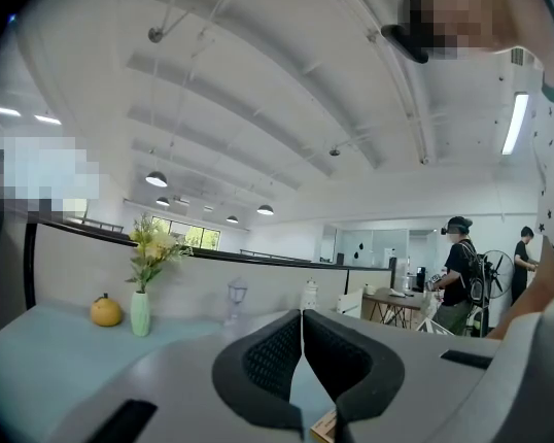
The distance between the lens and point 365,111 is 7.2 ft.
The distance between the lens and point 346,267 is 3.9 ft.
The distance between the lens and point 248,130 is 11.1 ft.
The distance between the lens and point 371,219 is 11.1 ft.
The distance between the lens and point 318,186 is 16.0 ft.
